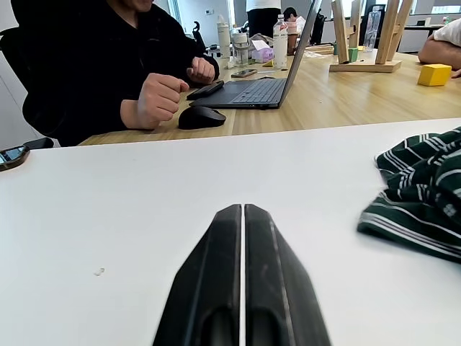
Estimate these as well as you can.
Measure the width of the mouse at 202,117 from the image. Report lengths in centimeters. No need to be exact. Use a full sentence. The width of the mouse at 202,117 is 4 centimeters.
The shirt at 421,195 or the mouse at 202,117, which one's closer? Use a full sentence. Comparing the mouse at 202,117 with the shirt at 421,195, the nearer to the camera is the shirt.
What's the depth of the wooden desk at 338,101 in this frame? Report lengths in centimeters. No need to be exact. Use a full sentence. Looking through the camera, the wooden desk at 338,101 is about 47 centimeters away.
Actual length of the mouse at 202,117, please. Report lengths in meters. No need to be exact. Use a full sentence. The longest side of the mouse at 202,117 is approximately 0.09 meters.
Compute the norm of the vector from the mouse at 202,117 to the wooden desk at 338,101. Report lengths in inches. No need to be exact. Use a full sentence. The vector from the mouse at 202,117 to the wooden desk at 338,101 has a length of 11 inches.
